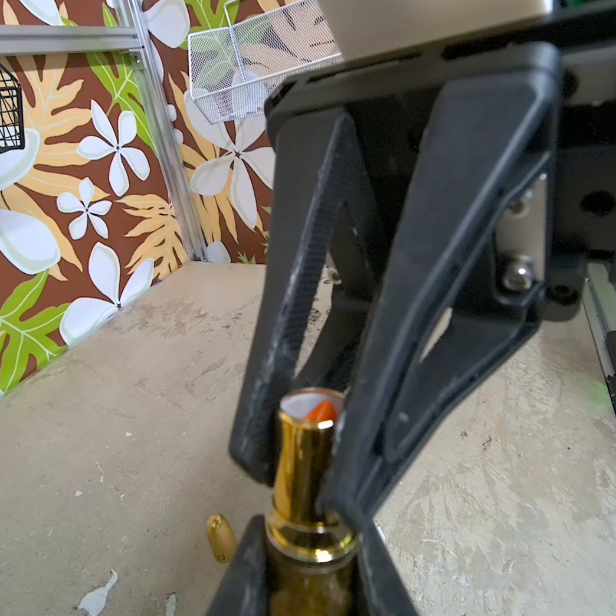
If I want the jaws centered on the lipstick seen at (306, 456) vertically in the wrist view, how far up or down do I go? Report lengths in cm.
up 3.5
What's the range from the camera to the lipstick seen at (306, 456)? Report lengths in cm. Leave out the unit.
7.1
